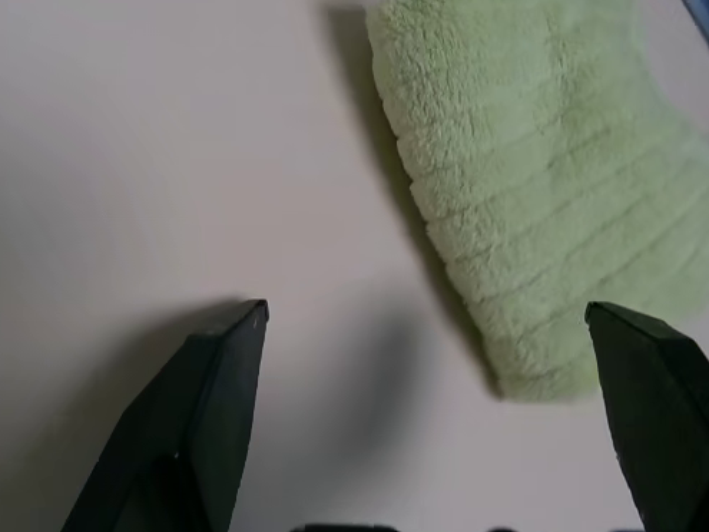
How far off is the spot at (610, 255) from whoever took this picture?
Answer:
Roughly 20.0 centimetres.
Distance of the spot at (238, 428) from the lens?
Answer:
Depth: 10.5 centimetres.
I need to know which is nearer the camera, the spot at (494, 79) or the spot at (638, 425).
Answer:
The nearer one is the spot at (638, 425).
